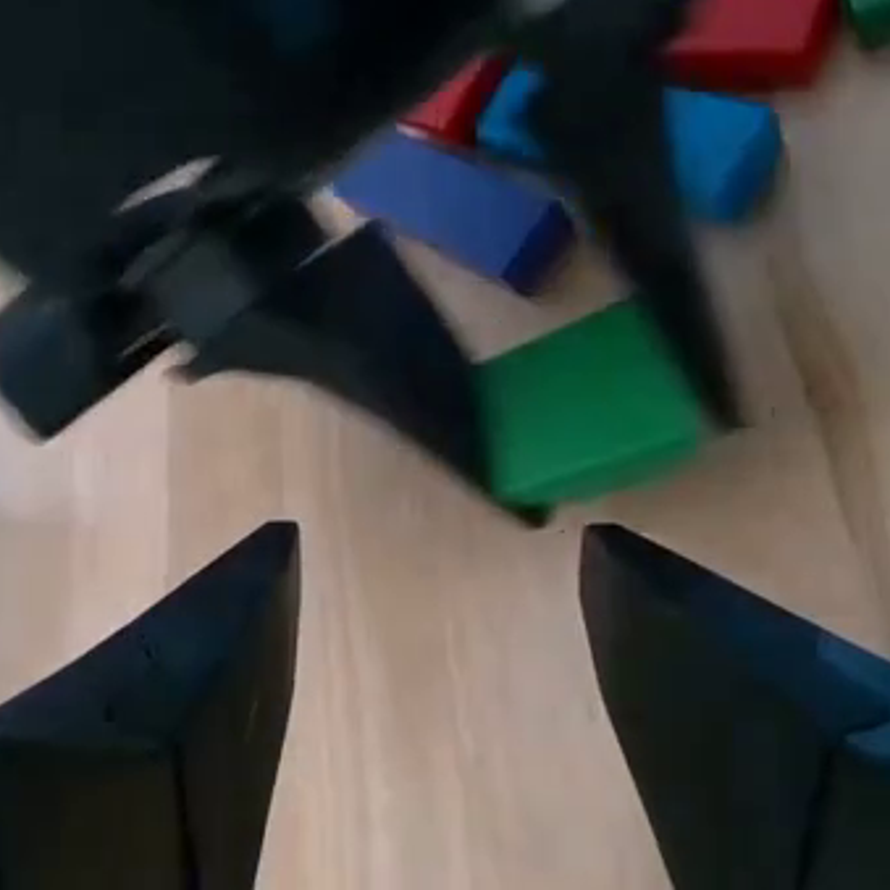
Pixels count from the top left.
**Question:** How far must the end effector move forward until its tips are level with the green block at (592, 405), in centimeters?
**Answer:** 5.7 cm

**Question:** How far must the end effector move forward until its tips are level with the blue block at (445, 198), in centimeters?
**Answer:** 14.8 cm

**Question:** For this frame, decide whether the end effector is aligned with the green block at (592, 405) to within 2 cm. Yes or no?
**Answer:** no

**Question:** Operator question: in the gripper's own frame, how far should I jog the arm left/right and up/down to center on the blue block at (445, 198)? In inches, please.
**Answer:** right by 0.5 in / up by 1.3 in

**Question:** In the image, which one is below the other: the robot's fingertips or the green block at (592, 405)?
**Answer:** the robot's fingertips

